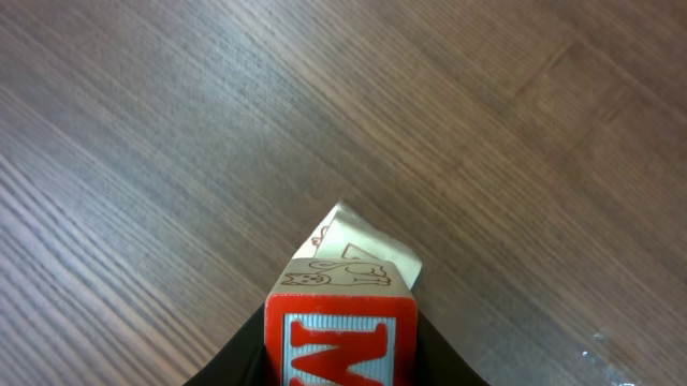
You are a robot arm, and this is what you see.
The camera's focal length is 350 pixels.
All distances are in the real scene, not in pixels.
The estimated distance from the point at <309, 226> to the point at <418, 297> is 6.2 cm.
The camera sees the point at <525, 246> at a depth of 16.4 cm.
The point at <453, 94> is at a depth of 16.3 cm.
The point at <525, 246> lies at a distance from the point at <645, 316> of about 6.6 cm.
The estimated distance from the point at <612, 364> to the point at <453, 94> is 14.9 cm.
